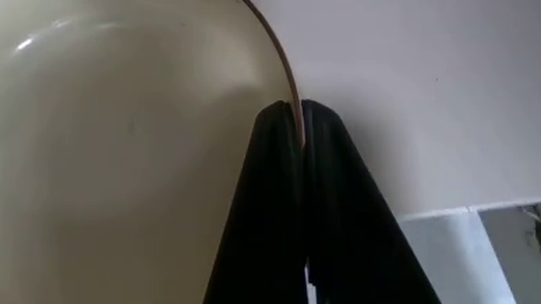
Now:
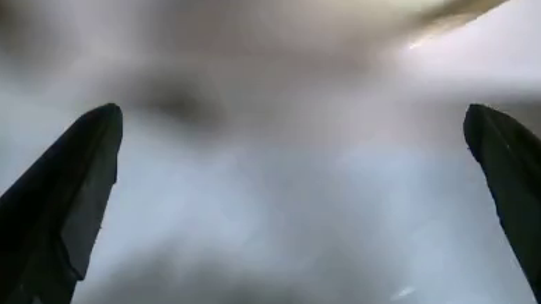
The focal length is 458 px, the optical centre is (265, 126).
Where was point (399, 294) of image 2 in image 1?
out of view
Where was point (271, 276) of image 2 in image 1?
out of view
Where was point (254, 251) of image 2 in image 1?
out of view
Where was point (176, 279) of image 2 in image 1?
out of view
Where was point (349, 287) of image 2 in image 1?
out of view
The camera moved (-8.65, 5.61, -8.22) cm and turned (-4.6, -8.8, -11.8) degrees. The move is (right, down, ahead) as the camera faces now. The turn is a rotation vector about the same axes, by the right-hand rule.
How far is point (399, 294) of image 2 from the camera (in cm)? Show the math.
In image 1: out of view, so can't triangulate
Estimated depth ≈ 59.4 cm
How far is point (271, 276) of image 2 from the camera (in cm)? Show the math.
In image 1: out of view, so can't triangulate
Estimated depth ≈ 64.0 cm
